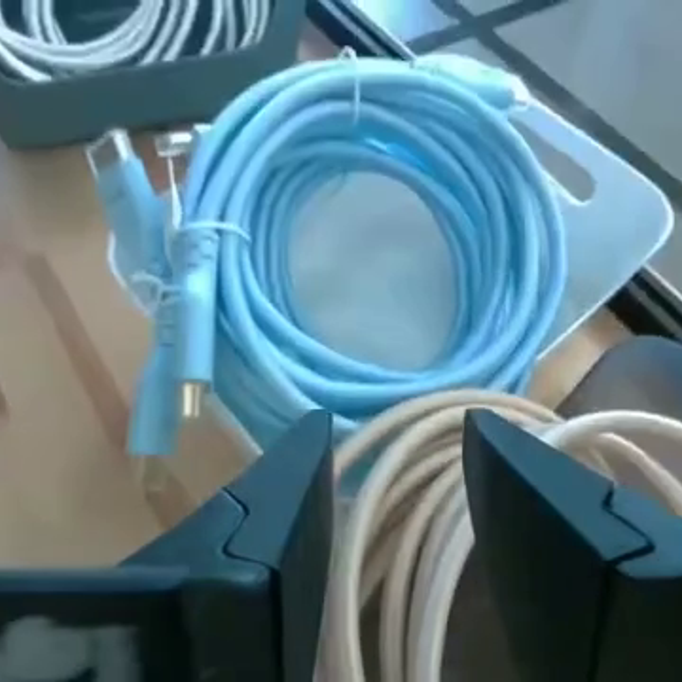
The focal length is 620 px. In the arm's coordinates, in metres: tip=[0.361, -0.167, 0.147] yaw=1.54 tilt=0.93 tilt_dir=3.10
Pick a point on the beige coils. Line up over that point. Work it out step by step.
Beige coils: pixel (446, 544)
Spot straight below the gripper: (387, 549)
Offset right in the picture ≈ 0.016 m
Offset up in the picture ≈ -0.001 m
Picture right, in the arm's axes = (cos(yaw), sin(yaw)) = (cos(1.54), sin(1.54)) = (0.031, 1.000)
Picture up, in the arm's axes = (-sin(yaw), cos(yaw)) = (-1.000, 0.031)
Move = offset right * picture right + offset up * picture up = 0.016 * (0.031, 1.000) + (-0.001) * (-1.000, 0.031) = (0.001, 0.016) m
Target = tip + move = (0.361, -0.167) + (0.001, 0.016) = (0.362, -0.151) m
Distance to move = sqrt(0.001^2 + 0.016^2) = 0.016 m
Already lined up (within 0.02 m)? 0.016 < 0.02, so yes
